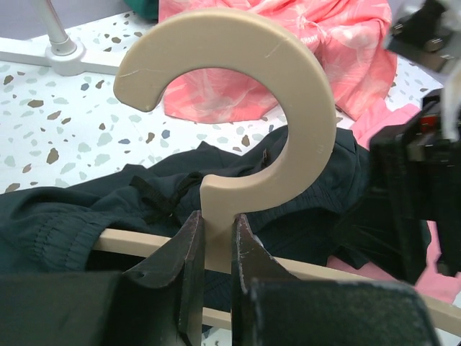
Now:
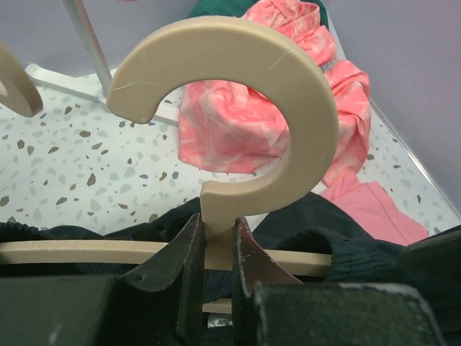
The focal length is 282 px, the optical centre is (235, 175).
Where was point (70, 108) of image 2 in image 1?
[10, 77]
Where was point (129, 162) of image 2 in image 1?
[101, 128]
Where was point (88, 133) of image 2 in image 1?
[41, 102]
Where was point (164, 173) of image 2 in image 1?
[151, 134]
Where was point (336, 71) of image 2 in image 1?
out of view
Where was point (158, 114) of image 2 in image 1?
hidden
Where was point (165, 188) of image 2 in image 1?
[155, 151]
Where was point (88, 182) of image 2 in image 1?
[49, 159]
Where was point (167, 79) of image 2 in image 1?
moved
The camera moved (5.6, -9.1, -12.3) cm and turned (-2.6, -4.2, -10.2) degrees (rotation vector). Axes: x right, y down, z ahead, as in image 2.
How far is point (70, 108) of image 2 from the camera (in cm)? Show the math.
In image 1: (10, 77)
Lens distortion: small
Without the rotation = (10, 77) rotated by (2.6, 4.2, 10.2) degrees = (59, 32)
Parallax in y = 32 - 108 = -76 px
Pixels from centre = 32 - 175 = -143 px
Depth = (focal length * move down - pixels from centre * move ahead) / parallax = (282 * (-9.1) - (-143) * (-12.3)) / (-76) = (-2566.2 - 1758.9) / (-76) = -4325.1 / (-76) = 56.9 cm
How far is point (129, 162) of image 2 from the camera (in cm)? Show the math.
In image 1: (101, 128)
Lens distortion: small
Without the rotation = (101, 128) rotated by (2.6, 4.2, 10.2) degrees = (135, 96)
Parallax in y = 96 - 162 = -66 px
Pixels from centre = 96 - 175 = -79 px
Depth = (focal length * move down - pixels from centre * move ahead) / parallax = (282 * (-9.1) - (-79) * (-12.3)) / (-66) = (-2566.2 - 971.7) / (-66) = -3537.9 / (-66) = 53.6 cm
